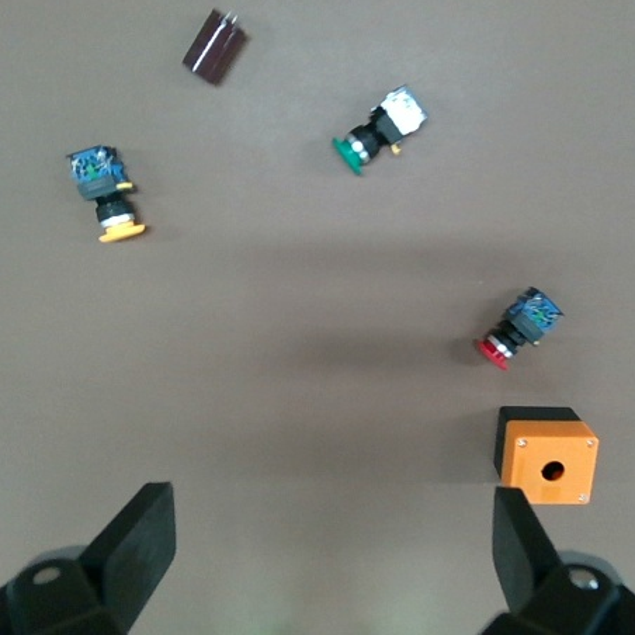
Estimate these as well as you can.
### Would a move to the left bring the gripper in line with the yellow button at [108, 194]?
Yes

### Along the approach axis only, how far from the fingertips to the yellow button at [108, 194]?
The yellow button at [108, 194] lies ahead of the gripper tips, along the gripper axis, by 31.7 cm.

